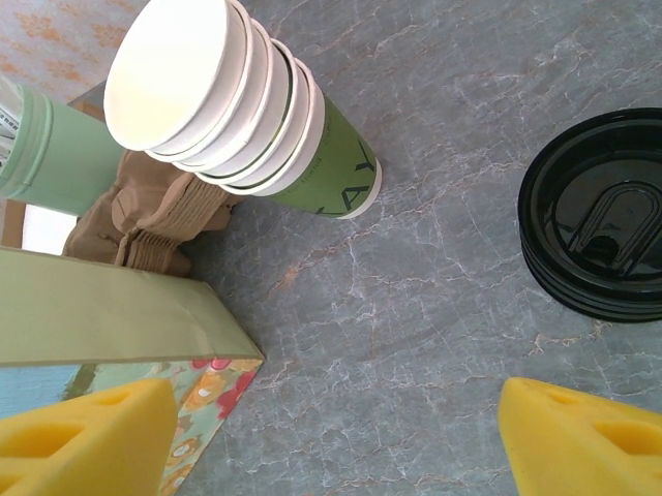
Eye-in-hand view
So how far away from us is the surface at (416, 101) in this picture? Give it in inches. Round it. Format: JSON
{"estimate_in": 12}
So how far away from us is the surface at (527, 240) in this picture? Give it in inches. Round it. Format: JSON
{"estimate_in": 8}
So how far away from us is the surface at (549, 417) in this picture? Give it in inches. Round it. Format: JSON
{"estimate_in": 3}
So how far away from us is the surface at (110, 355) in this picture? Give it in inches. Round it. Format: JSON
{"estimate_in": 9}
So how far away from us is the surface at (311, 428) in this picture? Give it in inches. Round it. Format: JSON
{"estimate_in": 12}
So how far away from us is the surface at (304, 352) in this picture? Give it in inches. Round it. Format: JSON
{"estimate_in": 13}
